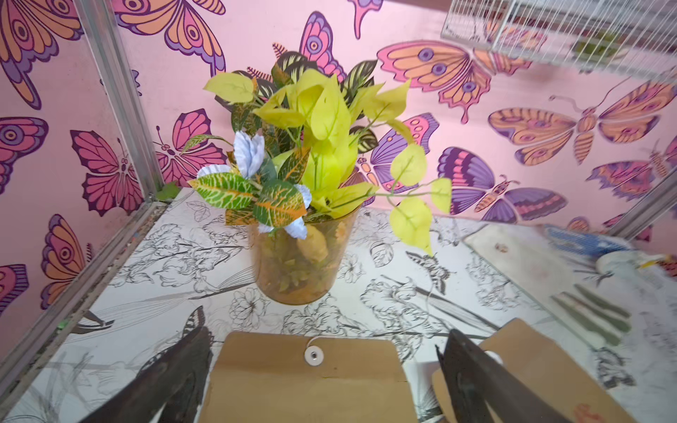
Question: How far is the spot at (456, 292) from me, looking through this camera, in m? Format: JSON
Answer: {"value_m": 0.412}

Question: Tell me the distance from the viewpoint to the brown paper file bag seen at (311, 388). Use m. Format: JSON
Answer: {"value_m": 0.278}

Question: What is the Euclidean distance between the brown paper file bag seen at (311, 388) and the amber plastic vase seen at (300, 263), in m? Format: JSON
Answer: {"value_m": 0.135}

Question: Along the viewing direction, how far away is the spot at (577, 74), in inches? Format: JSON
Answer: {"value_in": 17.2}

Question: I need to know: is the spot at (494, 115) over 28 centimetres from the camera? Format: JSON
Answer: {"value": true}

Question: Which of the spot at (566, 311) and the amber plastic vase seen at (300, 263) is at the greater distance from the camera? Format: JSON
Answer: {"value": "spot at (566, 311)"}

